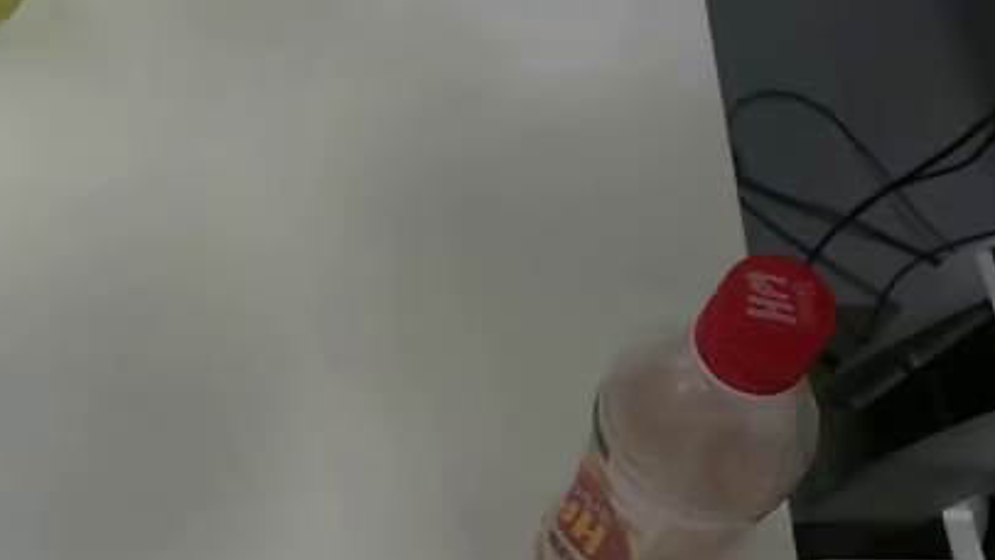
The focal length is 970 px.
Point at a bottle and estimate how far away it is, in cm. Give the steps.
Pixel: (676, 458)
Edges: (611, 368), (767, 511)
Size in pixels = √((767 − 611)² + (511 − 368)²) = 212 px
Physical size ≈ 6.3 cm
Distance from the camera = focal length × physical size ÷ size in pixels = 970 × 6.3 ÷ 212 = 28.8 cm
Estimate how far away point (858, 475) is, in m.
0.77
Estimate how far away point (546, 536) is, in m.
0.39
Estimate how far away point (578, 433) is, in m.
0.46
